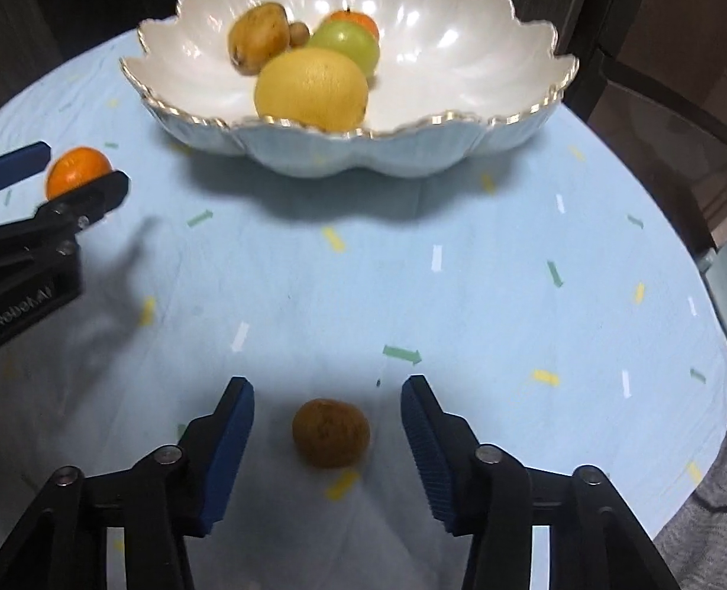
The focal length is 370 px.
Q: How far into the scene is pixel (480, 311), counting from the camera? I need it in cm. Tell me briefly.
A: Measured from the camera, pixel (480, 311) is 16.1 cm away.
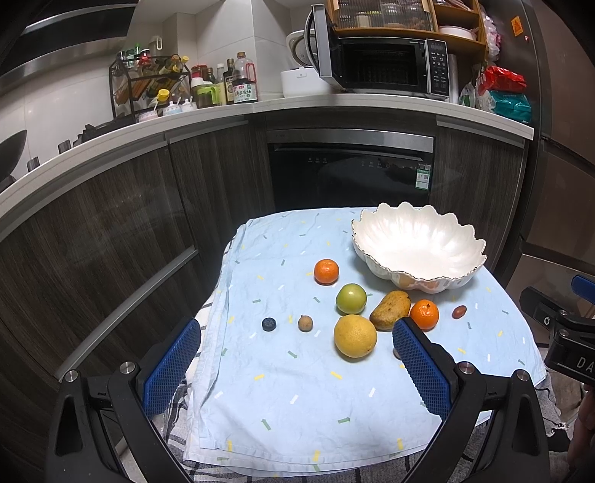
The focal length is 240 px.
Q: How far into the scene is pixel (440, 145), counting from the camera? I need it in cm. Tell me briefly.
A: Measured from the camera, pixel (440, 145) is 56.8 cm away.
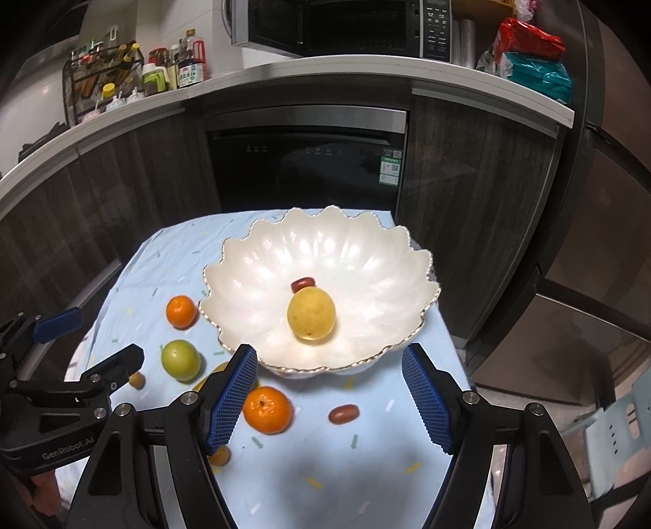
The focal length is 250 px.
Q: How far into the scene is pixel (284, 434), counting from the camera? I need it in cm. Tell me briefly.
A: Measured from the camera, pixel (284, 434) is 20.9 cm away.
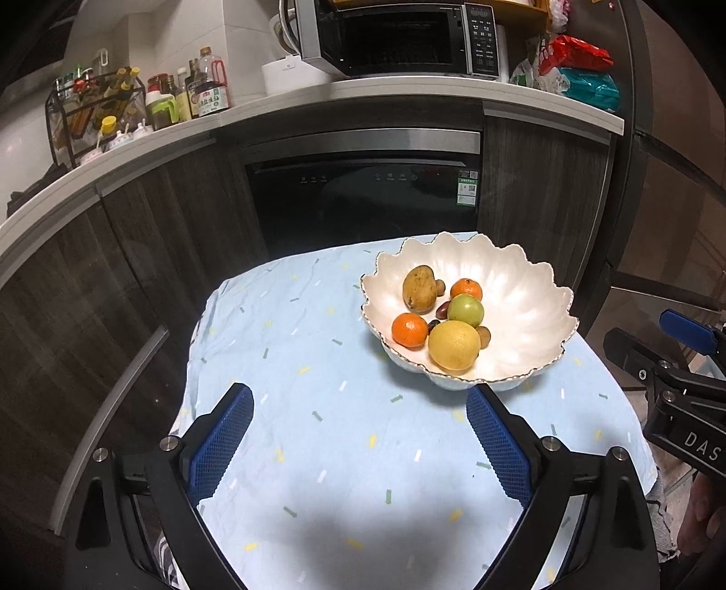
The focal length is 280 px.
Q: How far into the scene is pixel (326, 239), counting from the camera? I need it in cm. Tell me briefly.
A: Measured from the camera, pixel (326, 239) is 74.2 cm away.
